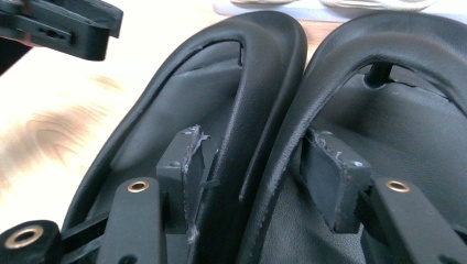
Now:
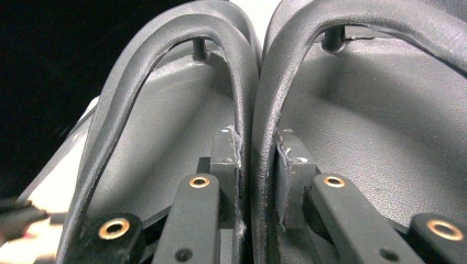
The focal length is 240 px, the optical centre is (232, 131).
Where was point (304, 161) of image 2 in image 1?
moved
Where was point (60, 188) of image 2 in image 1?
[40, 57]
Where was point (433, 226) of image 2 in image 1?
out of view
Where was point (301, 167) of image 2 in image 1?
moved
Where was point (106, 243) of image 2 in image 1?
on the gripper
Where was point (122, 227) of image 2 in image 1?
on the gripper
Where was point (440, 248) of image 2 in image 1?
out of view
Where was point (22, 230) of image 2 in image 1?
out of view
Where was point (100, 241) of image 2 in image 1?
on the gripper
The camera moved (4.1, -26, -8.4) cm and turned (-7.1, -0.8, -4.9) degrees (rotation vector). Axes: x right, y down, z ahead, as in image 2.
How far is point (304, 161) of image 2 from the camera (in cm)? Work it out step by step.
Match in image 1: it moved, so can't triangulate
Estimated depth ~ 7.6 cm
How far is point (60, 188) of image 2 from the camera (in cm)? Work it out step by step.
Match in image 1: (40, 57)
Lens distortion: small
With the camera's turn undone = (40, 57) rotated by (7.1, 0.8, 4.9) degrees = (44, 7)
Parallax in y = 7 - 188 = -181 px
Pixels from centre = 7 - 131 = -124 px
Depth = (focal length * move down - pixels from centre * move ahead) / parallax = (240 * (-26) - (-124) * (-8.4)) / (-181) = (-6240 - 1041.6) / (-181) = -7281.6 / (-181) = 40.2 cm
